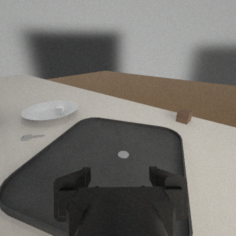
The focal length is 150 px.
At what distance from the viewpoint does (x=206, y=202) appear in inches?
7.06

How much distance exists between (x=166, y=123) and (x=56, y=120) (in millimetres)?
285

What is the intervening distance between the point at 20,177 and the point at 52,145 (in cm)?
7.5

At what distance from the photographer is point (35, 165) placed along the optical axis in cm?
23.3

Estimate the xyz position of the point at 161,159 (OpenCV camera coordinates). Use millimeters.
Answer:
(72, 69, 244)

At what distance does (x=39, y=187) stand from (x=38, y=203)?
23 mm

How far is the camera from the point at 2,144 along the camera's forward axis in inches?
11.35

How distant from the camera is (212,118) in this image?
1.96m

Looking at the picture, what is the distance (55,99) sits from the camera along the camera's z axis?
1.801 feet

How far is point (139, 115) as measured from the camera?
411 mm

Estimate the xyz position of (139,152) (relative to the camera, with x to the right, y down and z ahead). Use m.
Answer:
(0.039, 0.062, 0.260)

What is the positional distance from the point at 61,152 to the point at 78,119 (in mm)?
142

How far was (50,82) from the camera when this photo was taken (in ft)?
2.69

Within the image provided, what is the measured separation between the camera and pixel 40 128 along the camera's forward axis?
1.144 ft
